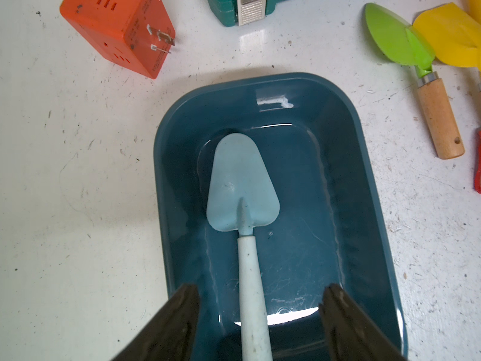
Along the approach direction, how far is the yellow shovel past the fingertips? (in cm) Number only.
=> 20.3
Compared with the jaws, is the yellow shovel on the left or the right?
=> right
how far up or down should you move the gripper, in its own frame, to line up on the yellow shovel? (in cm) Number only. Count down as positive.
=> -11.6
